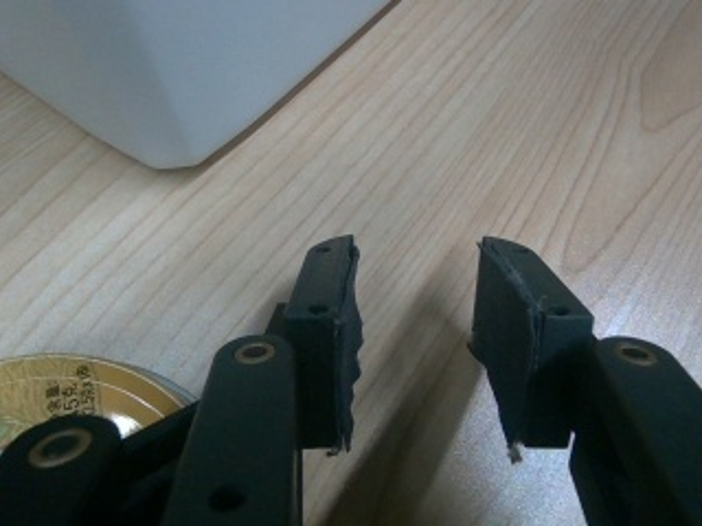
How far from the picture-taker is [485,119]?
0.456 feet

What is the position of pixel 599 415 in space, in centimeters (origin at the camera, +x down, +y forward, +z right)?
(2.1, 6.3, 3.4)

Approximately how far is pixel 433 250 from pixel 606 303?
0.147ft

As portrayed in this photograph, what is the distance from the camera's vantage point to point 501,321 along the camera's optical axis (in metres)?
0.080

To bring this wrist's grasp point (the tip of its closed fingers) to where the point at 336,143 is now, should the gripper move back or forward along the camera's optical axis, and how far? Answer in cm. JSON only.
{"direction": "forward", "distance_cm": 2.0}

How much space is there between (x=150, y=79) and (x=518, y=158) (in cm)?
9.5

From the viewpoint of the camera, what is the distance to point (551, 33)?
0.512ft

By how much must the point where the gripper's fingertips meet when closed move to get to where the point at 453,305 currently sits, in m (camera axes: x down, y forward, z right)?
(0.003, 0.001, 0.010)

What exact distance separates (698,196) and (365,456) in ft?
0.383

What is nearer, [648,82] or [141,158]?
[141,158]

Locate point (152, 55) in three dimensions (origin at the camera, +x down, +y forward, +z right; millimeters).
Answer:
(-37, 87, -36)

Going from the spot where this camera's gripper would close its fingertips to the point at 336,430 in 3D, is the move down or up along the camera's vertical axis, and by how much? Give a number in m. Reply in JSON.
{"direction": "down", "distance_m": 0.020}

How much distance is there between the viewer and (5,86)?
13.8 cm

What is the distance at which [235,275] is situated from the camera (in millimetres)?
116

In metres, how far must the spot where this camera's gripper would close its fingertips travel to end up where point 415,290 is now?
0.003

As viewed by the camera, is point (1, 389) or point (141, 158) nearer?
point (1, 389)

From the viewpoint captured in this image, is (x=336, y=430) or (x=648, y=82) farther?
(x=648, y=82)

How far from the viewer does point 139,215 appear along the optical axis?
0.399 ft

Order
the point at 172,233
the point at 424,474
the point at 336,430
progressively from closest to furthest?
1. the point at 336,430
2. the point at 424,474
3. the point at 172,233

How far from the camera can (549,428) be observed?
72mm

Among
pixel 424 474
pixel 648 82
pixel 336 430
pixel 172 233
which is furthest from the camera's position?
pixel 648 82

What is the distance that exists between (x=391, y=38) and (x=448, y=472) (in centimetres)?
12.8

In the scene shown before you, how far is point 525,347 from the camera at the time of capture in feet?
0.230

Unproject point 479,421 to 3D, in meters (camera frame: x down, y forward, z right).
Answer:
(0.035, 0.103, 0.028)

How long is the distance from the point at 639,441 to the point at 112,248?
4.49 inches

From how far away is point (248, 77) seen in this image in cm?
11.3

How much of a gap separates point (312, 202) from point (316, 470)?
6.4cm
